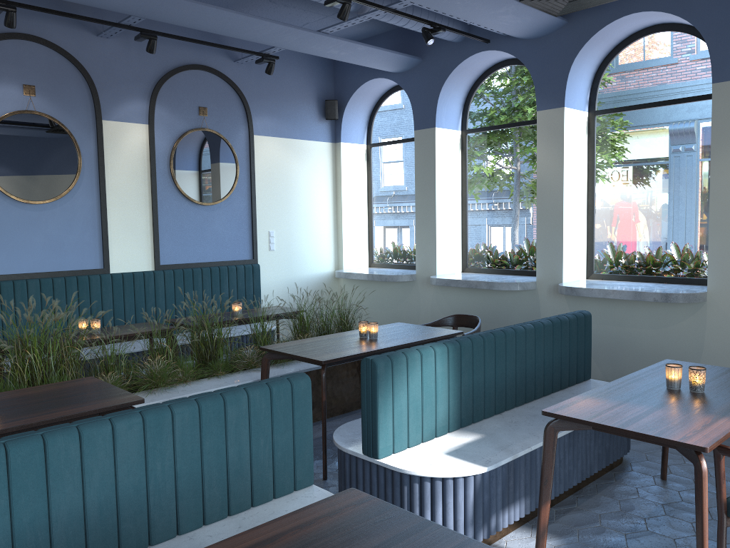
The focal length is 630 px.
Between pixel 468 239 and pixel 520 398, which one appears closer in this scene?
pixel 520 398

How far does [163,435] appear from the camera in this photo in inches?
90.8

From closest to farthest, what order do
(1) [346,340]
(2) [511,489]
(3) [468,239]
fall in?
(2) [511,489], (1) [346,340], (3) [468,239]

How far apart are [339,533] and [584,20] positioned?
18.0 feet

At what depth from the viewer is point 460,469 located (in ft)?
9.76

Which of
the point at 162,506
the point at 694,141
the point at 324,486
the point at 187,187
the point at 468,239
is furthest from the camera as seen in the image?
the point at 468,239

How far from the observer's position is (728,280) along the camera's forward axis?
5.09 metres

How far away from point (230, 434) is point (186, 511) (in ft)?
1.06

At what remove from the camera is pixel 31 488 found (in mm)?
2004

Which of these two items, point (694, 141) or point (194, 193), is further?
point (194, 193)

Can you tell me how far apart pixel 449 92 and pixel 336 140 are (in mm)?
1835

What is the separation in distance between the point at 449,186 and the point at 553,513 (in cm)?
455

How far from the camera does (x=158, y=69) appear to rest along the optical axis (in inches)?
262

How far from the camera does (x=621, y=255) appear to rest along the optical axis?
20.4 ft

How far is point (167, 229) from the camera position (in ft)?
22.4

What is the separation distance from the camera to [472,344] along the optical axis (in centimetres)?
360

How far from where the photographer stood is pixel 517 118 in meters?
6.96

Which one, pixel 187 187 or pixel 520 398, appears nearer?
pixel 520 398

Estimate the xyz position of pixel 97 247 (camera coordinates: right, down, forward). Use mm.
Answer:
(-2673, -260, 6312)

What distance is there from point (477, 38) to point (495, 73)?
0.79 metres

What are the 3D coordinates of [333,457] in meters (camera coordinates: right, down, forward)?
(-0.22, 1.27, 4.39)

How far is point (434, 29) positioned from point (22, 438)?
5.14 m

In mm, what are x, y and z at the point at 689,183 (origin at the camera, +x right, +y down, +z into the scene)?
(2939, -816, 5722)
